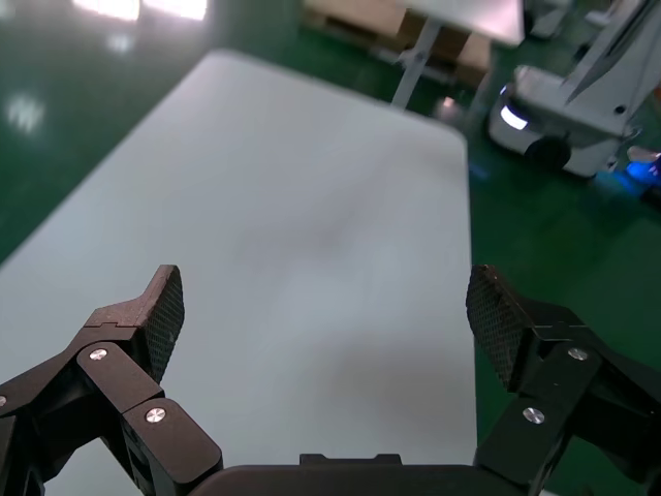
From the viewpoint of this photo, point (412, 297) is 0.62 m away.
When point (564, 62) and point (246, 104) are compared by camera distance, the farther is point (564, 62).
The depth of point (282, 49) is 2.33 m.
Point (621, 35) sits 1.84 m from the camera.
